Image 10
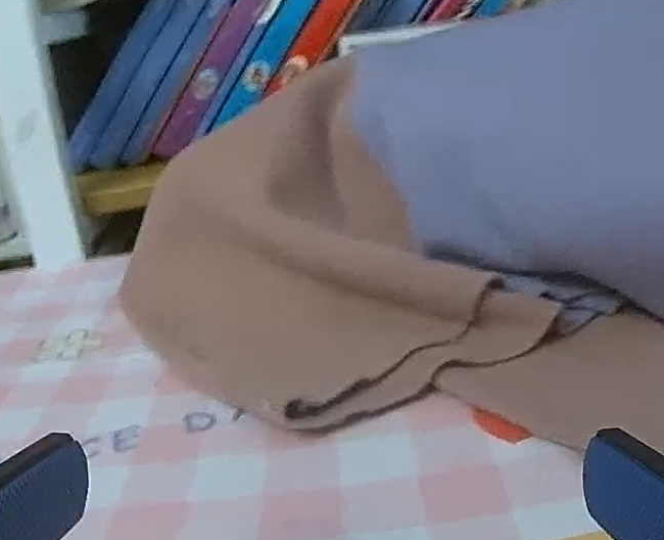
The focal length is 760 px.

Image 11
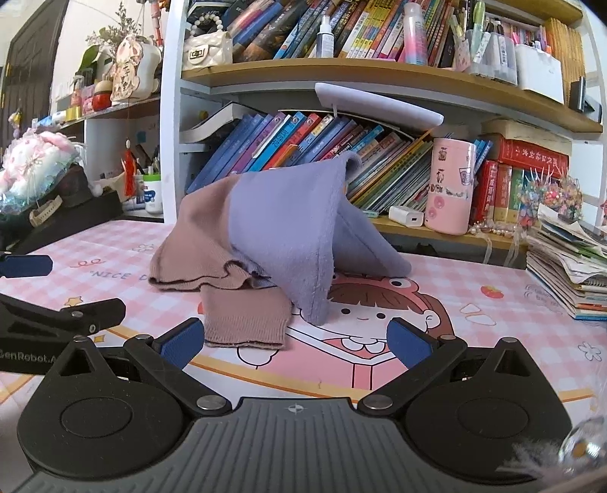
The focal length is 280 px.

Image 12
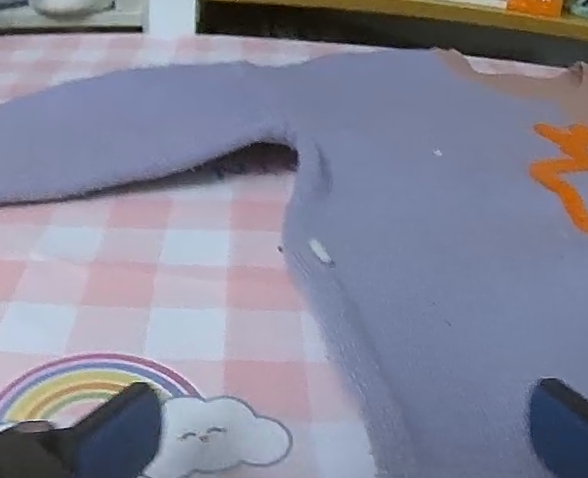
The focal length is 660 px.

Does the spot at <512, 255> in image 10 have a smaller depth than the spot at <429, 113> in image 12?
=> yes
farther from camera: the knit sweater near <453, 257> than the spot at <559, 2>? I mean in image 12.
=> no
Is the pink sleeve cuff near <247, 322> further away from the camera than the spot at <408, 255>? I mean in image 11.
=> no
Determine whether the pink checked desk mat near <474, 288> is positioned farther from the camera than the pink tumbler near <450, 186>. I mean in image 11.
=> no
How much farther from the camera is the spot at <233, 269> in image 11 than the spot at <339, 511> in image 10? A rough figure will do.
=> 8 centimetres
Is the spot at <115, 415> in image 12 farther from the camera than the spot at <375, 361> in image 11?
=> no
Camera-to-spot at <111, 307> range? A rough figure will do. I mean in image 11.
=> 15 centimetres
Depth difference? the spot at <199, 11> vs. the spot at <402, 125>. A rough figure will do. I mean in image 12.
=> 18 centimetres
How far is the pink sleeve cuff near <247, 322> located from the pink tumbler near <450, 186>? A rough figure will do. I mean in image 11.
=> 39 centimetres
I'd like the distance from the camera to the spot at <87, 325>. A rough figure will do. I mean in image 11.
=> 12 centimetres
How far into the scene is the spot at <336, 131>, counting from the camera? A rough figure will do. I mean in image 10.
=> 37 centimetres
